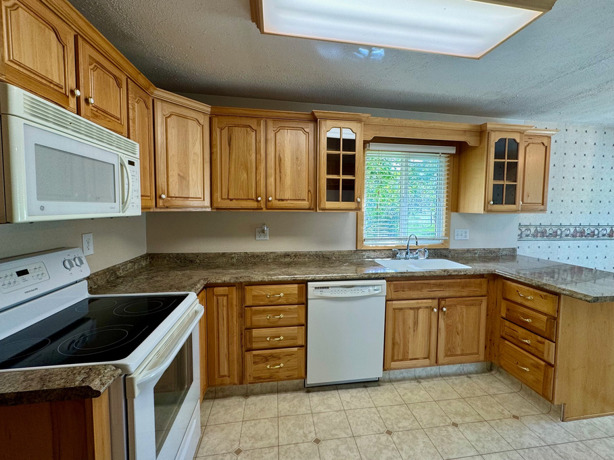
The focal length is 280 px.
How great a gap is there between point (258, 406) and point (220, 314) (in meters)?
0.71

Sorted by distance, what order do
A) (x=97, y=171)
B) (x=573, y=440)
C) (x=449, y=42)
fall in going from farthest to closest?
(x=573, y=440) > (x=449, y=42) > (x=97, y=171)

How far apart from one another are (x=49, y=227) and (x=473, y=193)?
122 inches

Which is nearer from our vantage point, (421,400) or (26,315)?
(26,315)

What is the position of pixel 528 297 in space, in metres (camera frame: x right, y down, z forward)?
(1.63, 0.49, 1.97)

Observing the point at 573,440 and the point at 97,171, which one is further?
the point at 573,440

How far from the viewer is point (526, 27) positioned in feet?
4.34

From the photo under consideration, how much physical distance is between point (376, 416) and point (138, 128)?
239 cm

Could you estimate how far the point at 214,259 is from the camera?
2.50 meters

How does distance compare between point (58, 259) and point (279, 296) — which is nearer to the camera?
point (58, 259)

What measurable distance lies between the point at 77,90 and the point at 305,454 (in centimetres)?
212

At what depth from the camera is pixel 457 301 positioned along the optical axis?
7.36 ft

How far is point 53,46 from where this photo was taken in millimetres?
1061

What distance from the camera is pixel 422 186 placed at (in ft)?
9.01

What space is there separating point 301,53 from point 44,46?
1.17 metres

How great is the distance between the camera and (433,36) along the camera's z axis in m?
1.34

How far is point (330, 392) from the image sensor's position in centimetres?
216

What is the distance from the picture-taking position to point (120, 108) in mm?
1509

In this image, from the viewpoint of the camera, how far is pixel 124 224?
2110mm

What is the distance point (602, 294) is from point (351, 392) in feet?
5.64

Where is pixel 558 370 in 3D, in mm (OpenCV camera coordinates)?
(1672, 929, 1776)

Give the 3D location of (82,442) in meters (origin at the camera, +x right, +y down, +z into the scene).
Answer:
(-0.65, 0.62, 0.86)

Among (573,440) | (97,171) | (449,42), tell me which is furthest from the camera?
(573,440)
